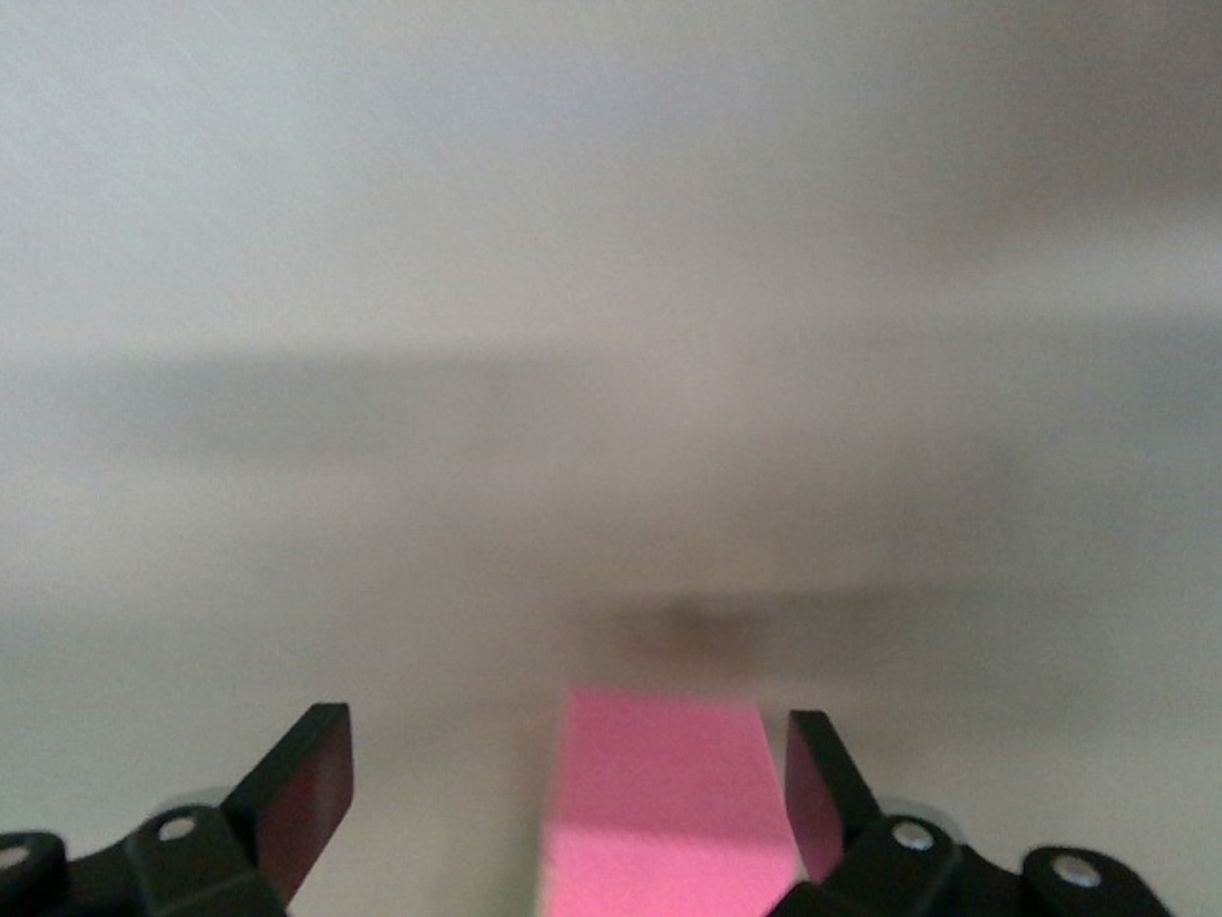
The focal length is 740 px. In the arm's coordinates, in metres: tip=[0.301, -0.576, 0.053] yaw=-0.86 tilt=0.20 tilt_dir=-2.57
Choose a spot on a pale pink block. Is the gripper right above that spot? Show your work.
Pale pink block: at (669, 826)
Going straight down, the gripper lands at: (588, 613)
Offset right in the picture ≈ 0.021 m
Offset up in the picture ≈ -0.017 m
Picture right, in the arm's axes = (cos(yaw), sin(yaw)) = (cos(-0.86), sin(-0.86)) = (0.652, -0.758)
Picture up, in the arm's axes = (-sin(yaw), cos(yaw)) = (0.758, 0.652)
Move = offset right · picture right + offset up · picture up = 0.021 · (0.652, -0.758) + (-0.017) · (0.758, 0.652) = (0.001, -0.027) m
New position = tip + move = (0.301, -0.576) + (0.001, -0.027) = (0.302, -0.603) m
Distance to move = √(0.001² + (-0.027)²) = 0.027 m
Lined up (within 0.02 m)? 0.027 ≥ 0.02, so no
